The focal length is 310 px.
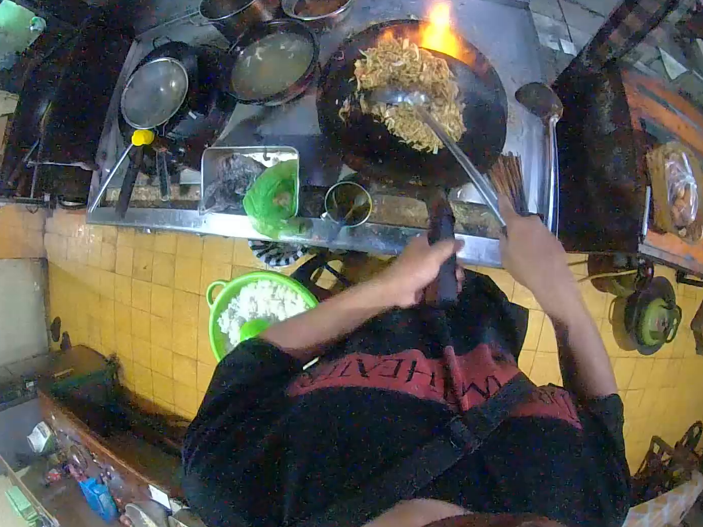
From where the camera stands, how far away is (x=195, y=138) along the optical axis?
747 millimetres

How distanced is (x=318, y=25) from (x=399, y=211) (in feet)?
1.884

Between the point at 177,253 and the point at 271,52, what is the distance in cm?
125.9

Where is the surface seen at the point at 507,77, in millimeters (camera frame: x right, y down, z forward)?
(434, -497, 659)

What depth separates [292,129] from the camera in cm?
73.6

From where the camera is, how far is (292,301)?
2.678 ft

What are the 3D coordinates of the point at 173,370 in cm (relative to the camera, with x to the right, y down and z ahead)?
(-104.5, 64.0, 156.2)

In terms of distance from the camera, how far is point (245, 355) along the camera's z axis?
1.225ft

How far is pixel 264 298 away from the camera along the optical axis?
83.4 centimetres

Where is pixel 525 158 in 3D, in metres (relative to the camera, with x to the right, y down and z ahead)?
(0.437, -0.257, 0.658)

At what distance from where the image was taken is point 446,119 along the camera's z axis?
58.5 cm

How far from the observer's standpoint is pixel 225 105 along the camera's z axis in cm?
73.6

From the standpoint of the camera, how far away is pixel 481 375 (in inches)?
9.71

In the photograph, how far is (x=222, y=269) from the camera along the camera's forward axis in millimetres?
1523
